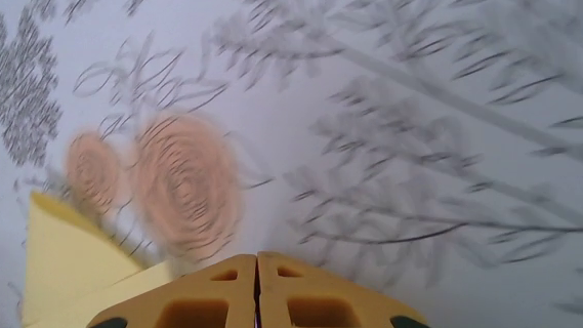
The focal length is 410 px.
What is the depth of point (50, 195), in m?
0.148
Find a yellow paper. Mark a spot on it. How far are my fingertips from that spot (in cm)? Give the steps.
Where the fingertips would meet: at (258, 273), depth ≈ 9.4 cm
Yellow paper: at (74, 260), depth ≈ 13.4 cm
Forward = object depth - fingertip depth = 13.4 - 9.4 = 4.0 cm
Right of the fingertips ≈ -6.1 cm
Down from the fingertips ≈ 1.1 cm
Total distance = sqrt(forward^2 + right^2 + down^2) = sqrt(4.0^2 + (-6.1)^2 + 1.1^2) = 7.4 cm
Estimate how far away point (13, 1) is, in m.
0.154
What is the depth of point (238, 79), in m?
0.096
